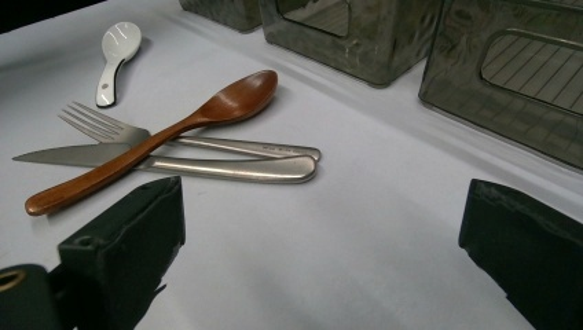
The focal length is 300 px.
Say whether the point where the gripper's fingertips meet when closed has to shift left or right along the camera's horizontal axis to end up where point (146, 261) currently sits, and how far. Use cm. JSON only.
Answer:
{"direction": "left", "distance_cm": 4.1}

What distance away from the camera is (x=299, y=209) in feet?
0.55

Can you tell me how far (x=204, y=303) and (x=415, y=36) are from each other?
0.23 meters

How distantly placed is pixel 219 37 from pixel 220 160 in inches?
7.81

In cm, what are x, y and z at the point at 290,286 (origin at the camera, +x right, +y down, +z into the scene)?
(0.0, 5.6, 13.8)

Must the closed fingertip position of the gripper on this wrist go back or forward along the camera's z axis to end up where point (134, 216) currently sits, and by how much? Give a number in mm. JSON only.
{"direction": "back", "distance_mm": 50}

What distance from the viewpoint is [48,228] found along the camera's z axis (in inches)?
6.99

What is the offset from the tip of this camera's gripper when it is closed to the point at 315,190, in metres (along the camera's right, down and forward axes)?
(0.005, 0.008, 0.061)

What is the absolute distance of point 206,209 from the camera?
174mm

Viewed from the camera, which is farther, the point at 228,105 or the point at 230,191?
the point at 228,105

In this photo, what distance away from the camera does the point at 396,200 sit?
16.3 cm

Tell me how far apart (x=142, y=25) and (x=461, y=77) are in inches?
15.18

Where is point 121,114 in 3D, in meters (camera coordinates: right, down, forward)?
(-0.144, -0.042, 0.252)

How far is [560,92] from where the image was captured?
0.658ft

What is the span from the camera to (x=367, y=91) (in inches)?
9.10

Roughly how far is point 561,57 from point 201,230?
29.0 centimetres

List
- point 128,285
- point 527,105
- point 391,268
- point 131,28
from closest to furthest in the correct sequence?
point 128,285
point 391,268
point 527,105
point 131,28

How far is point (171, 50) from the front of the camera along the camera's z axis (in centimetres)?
32.6

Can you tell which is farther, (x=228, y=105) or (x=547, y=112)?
(x=228, y=105)

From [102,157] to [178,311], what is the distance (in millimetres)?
130

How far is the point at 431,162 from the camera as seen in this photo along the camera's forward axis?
177 mm

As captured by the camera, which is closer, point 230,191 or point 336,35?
point 230,191

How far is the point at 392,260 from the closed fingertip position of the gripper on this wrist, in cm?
6.2

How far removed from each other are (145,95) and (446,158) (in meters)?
0.25

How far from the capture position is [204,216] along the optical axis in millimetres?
170

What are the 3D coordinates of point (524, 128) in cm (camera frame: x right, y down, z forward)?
(13.3, -2.1, 17.0)

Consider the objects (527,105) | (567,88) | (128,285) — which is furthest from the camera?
(567,88)
